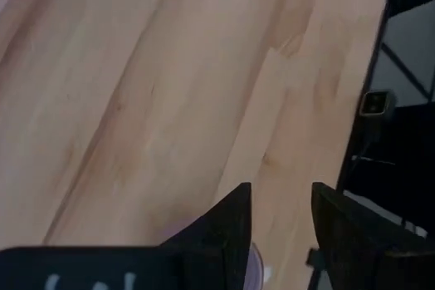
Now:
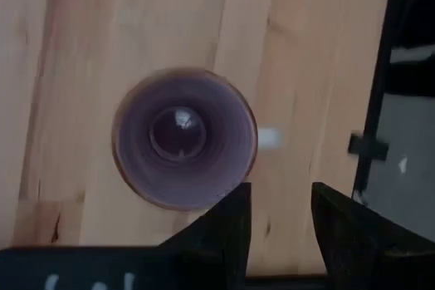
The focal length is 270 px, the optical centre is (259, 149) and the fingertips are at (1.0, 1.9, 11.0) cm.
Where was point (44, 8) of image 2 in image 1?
[93, 133]
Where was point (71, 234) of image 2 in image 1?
out of view
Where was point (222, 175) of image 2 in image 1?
out of view
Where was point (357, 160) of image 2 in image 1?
[311, 270]
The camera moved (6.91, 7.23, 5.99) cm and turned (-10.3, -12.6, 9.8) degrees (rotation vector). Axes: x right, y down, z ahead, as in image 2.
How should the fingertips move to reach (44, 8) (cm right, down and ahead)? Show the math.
Match in image 1: (93, 133)
Lens distortion: small
Corrected for the turn = (93, 133) rotated by (10.3, 12.6, -9.8) degrees = (160, 109)
Shift in x = 160 - 44 = 116 px
Pixels from centre = 160 - 259 = -99 px
Depth = (focal length * move right - pixels from centre * move ahead) / shift = (270 * 6.91 - (-99) * 5.99) / 116 = (1865.7 - (-593.01)) / 116 = 2458.71 / 116 = 21.2 cm
Right of the camera: about -17.2 cm
Down from the camera: about -11.2 cm
Offset = (right, down, depth) - fingertips = (-17.2, -11.2, 21.2) - (1.0, 1.9, 11.0) = (-18.2, -13.1, 10.2) cm
Would closing now pinch that exact spot? no
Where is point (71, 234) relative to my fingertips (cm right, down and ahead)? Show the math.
Match in image 1: out of view, so can't triangulate
Estimated depth: about 23.4 cm
Right of the camera: about -16.6 cm
Down from the camera: about 7.5 cm
Offset = (right, down, depth) - fingertips = (-16.6, 7.5, 23.4) - (1.0, 1.9, 11.0) = (-17.6, 5.6, 12.4) cm
Would closing now pinch that exact spot? no
